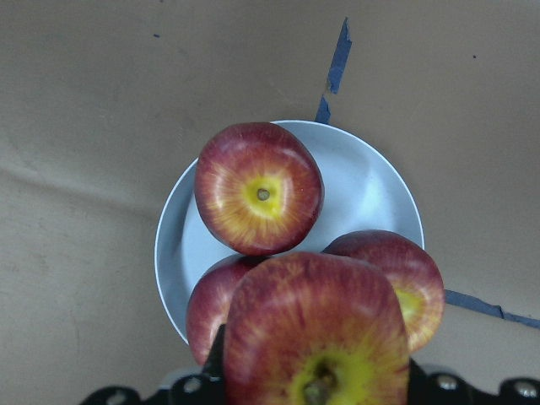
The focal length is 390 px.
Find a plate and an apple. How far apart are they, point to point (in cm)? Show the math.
Plate: at (368, 196), depth ≈ 28.1 cm
Apple: at (259, 187), depth ≈ 21.0 cm
Difference across the image ≈ 7.6 cm
Depth difference = 28.1 - 21.0 = 7.1 cm
Total distance = √(difference across the image² + depth difference²) = √(7.6² + 7.1²) = 10.4 cm
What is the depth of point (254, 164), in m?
0.209
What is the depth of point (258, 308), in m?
0.115
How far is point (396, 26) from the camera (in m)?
0.278
